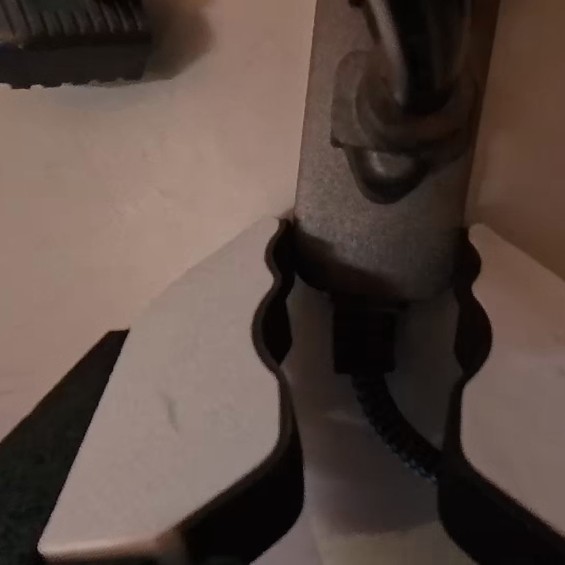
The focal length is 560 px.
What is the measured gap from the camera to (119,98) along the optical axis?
152mm

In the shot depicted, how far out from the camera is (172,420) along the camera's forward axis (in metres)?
0.08

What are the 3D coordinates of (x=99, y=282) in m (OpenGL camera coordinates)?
(-0.048, 0.000, -0.164)

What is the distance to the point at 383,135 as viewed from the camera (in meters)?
0.10

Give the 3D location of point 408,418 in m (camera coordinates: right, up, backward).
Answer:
(0.037, -0.040, -0.158)

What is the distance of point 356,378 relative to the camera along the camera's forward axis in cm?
14.2

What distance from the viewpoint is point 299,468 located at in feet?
0.25

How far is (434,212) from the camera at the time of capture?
0.389 ft

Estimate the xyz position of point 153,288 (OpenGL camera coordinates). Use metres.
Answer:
(-0.034, -0.002, -0.162)

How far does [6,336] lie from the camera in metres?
0.17

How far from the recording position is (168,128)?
152 mm

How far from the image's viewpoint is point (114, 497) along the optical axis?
7.1 cm
